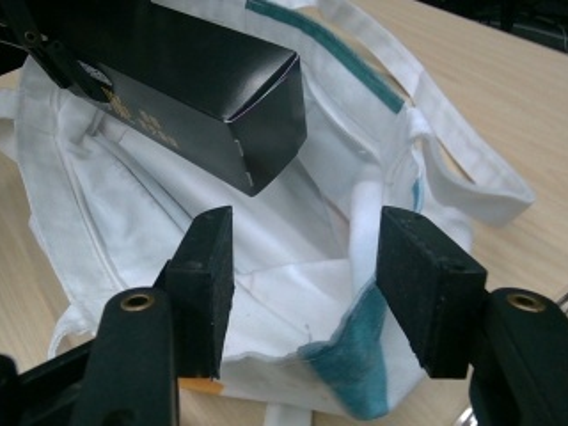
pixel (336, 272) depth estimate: 21 centimetres.
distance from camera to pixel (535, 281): 24 centimetres.
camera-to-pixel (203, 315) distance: 7 centimetres.
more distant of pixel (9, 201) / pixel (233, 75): Pixel (9, 201).
